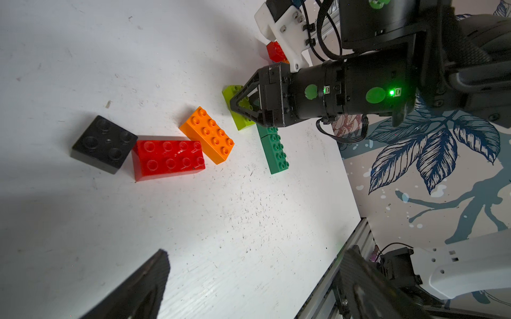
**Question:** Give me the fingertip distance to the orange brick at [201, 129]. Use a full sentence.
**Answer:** The gap between the jaw tips and the orange brick at [201, 129] is about 15.4 cm.

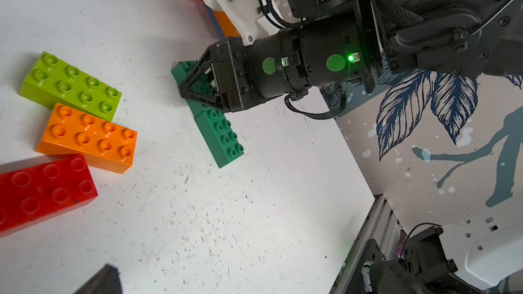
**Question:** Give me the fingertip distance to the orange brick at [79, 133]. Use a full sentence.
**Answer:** The gap between the jaw tips and the orange brick at [79, 133] is about 17.4 cm.

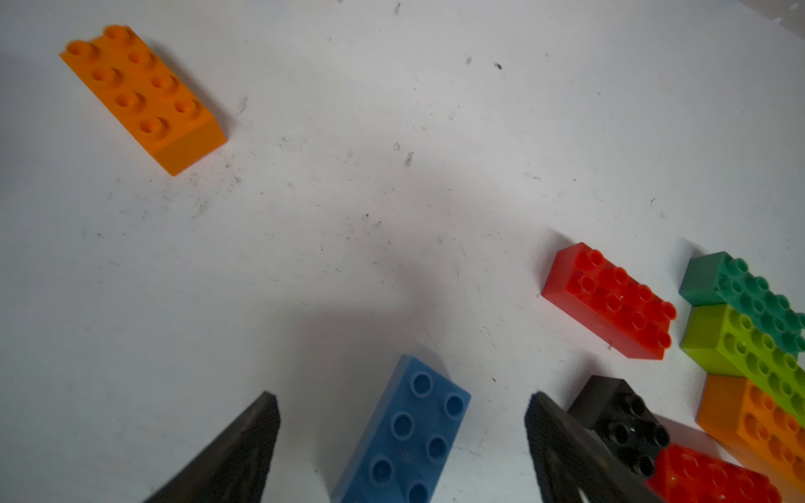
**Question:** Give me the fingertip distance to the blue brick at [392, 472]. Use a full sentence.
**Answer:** The gap between the jaw tips and the blue brick at [392, 472] is about 3.0 cm.

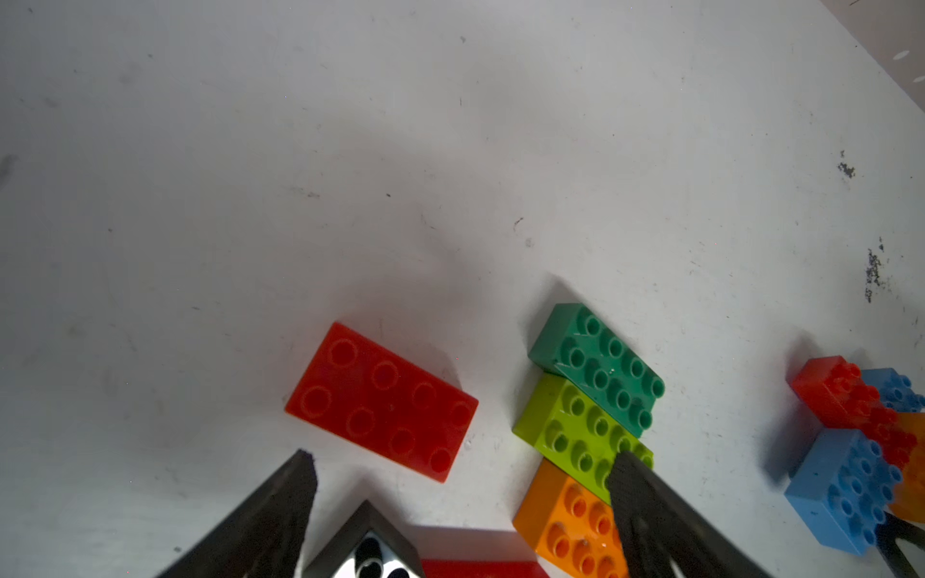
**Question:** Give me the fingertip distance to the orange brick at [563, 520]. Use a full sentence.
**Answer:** The gap between the jaw tips and the orange brick at [563, 520] is about 7.6 cm.

